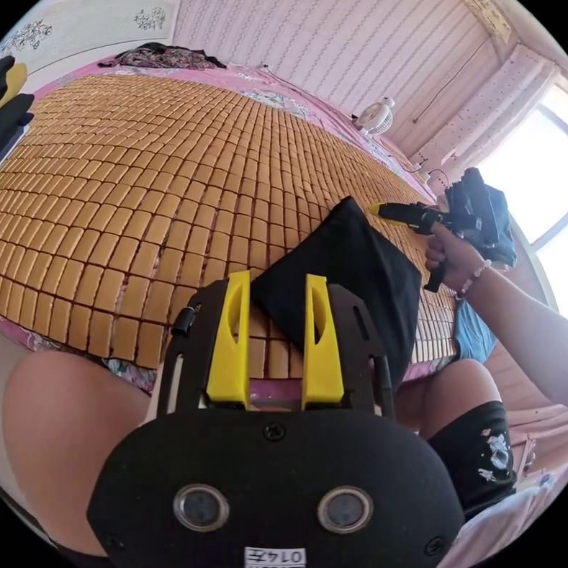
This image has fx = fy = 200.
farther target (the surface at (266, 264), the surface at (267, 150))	The surface at (267, 150).
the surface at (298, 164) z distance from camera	15.9 inches.
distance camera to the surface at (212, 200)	9.6 inches.
